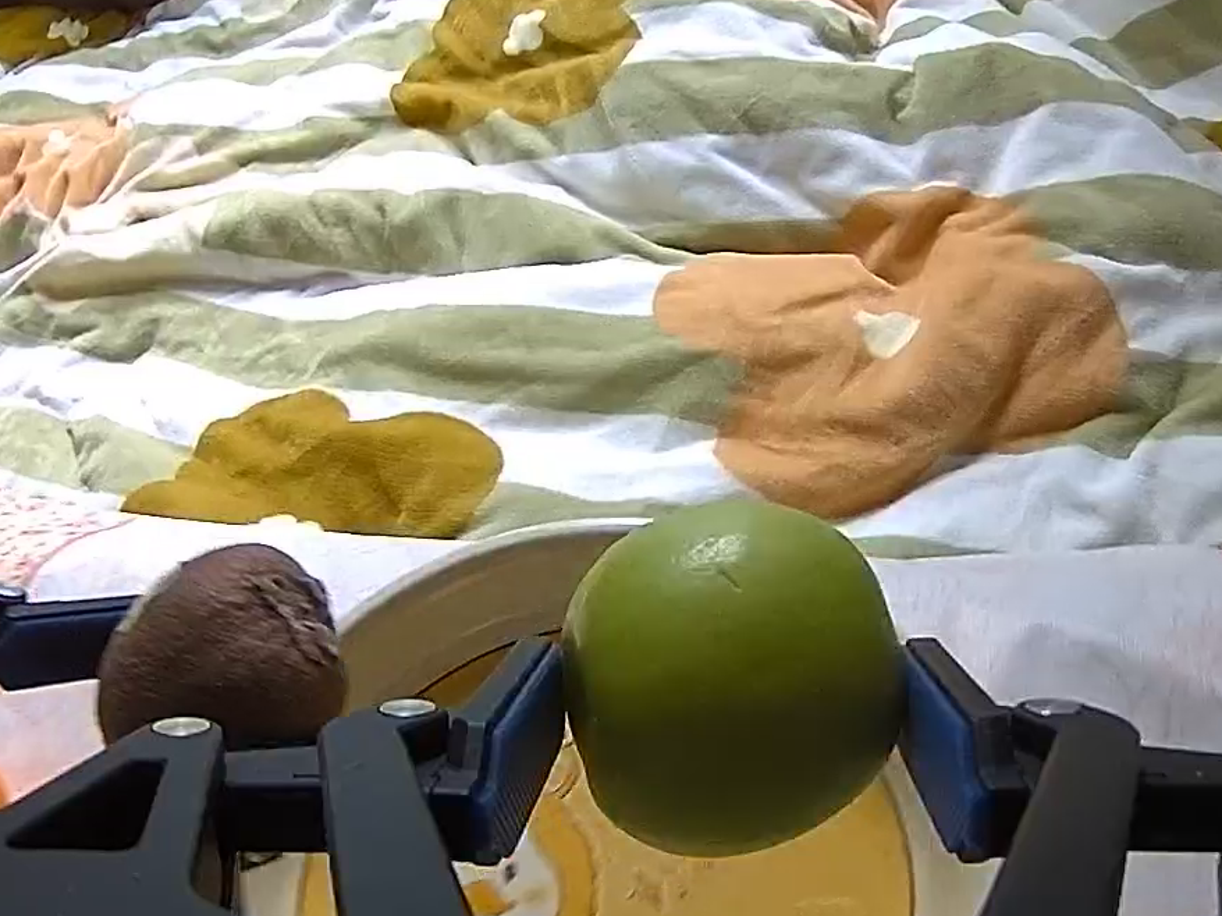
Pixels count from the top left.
Prompt: How wide is the green fruit, for grasping purposes?
Response: I'd say 4.3 cm.

Prompt: What distance separates the patterned quilt at [1026, 209] from the green fruit at [732, 649]?
Response: It comes to 58.3 cm.

Prompt: Give the depth of the green fruit relative to the camera.
Response: Its depth is about 12.1 cm.

